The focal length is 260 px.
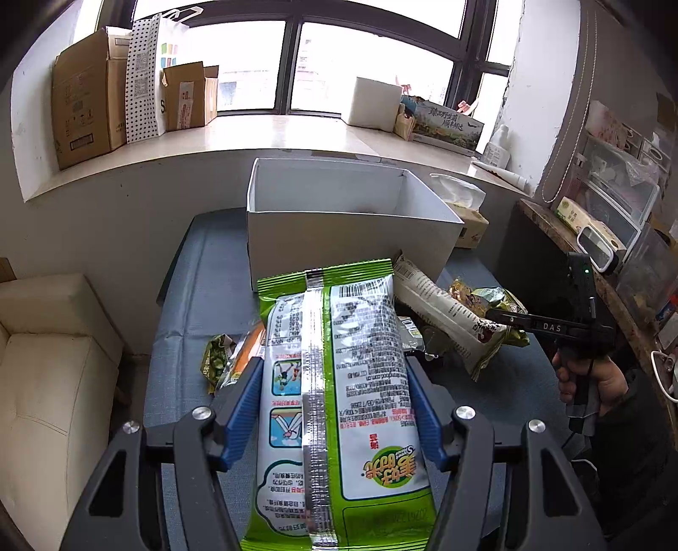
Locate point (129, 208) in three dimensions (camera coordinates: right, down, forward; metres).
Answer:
(-0.435, -0.181, 0.401)

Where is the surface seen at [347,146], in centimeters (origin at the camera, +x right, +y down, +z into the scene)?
(2.8, -31.7, 49.7)

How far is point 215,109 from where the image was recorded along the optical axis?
2.213ft

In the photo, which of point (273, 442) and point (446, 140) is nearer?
point (273, 442)

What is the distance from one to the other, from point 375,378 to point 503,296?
0.278 metres

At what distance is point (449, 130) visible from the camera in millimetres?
709

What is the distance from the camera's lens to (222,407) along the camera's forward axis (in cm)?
7.7

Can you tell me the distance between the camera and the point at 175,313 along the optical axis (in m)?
0.293

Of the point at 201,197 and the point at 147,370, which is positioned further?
the point at 147,370

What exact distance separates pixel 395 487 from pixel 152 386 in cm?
27.1

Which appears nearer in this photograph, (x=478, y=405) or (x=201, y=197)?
(x=478, y=405)

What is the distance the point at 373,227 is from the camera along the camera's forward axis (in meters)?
0.302

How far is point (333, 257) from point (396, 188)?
0.263 meters

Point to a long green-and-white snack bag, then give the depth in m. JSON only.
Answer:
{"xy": [365, 339], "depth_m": 0.110}

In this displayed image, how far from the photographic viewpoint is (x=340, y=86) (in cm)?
77.6

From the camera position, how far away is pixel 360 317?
0.118m

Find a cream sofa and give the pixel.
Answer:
(51, 381)

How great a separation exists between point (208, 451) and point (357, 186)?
19.07 inches

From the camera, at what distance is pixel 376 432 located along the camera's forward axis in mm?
83

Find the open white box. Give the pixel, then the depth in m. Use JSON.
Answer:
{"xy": [351, 241], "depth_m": 0.312}
